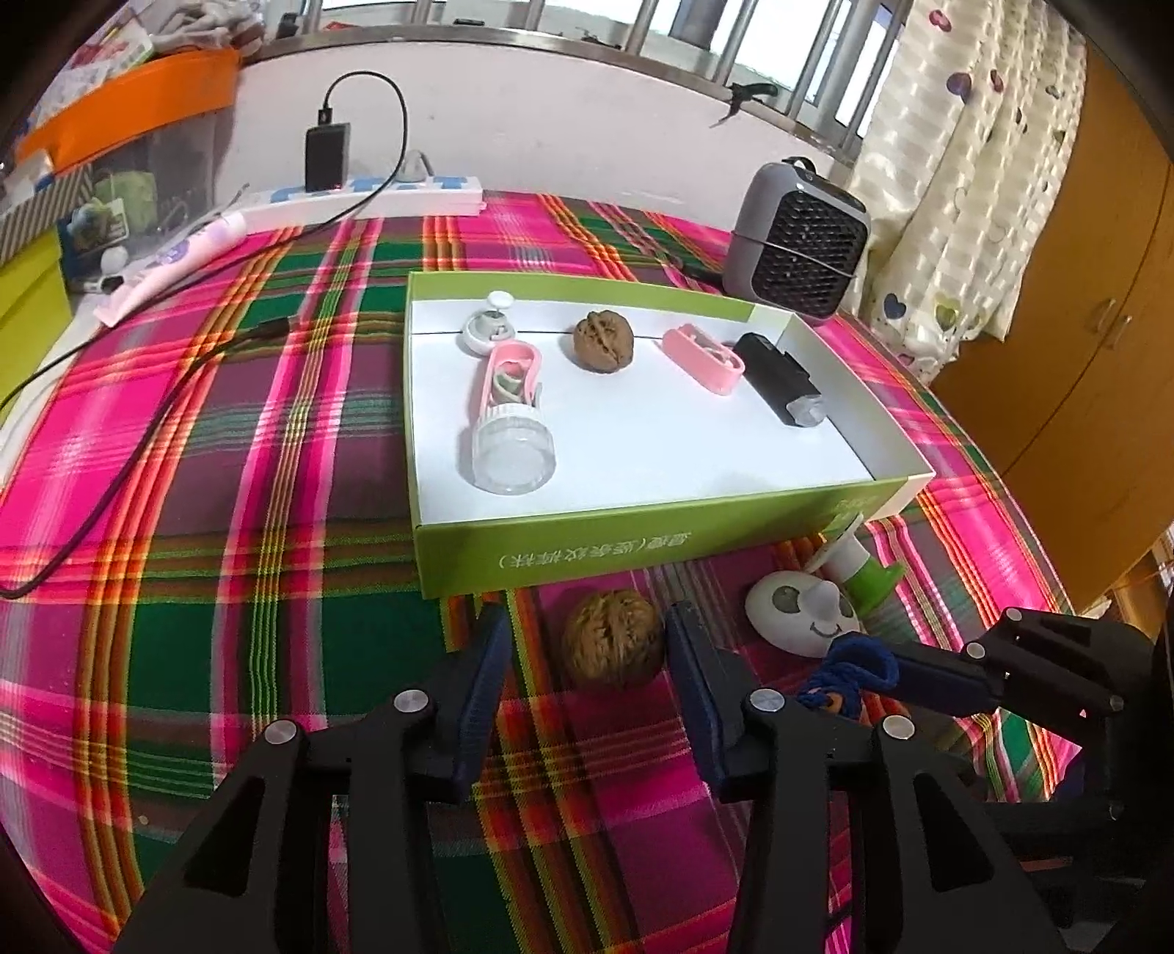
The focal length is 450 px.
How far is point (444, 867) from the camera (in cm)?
8.0
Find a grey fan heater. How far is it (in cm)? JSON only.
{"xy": [800, 243], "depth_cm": 28.0}
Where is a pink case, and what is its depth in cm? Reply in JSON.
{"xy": [705, 360], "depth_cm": 22.5}
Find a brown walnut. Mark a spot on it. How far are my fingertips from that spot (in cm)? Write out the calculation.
Where the fingertips would meet: at (586, 617), depth: about 13.1 cm
Brown walnut: at (613, 650), depth: about 10.7 cm
Forward = object depth - fingertip depth = 10.7 - 13.1 = -2.4 cm
Right of the fingertips: about 0.7 cm
Down from the fingertips: about 0.3 cm
Total distance = sqrt(forward^2 + right^2 + down^2) = sqrt((-2.4)^2 + 0.7^2 + 0.3^2) = 2.5 cm
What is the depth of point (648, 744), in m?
0.114
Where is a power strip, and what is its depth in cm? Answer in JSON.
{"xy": [422, 199], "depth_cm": 31.5}
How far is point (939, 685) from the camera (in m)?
0.092
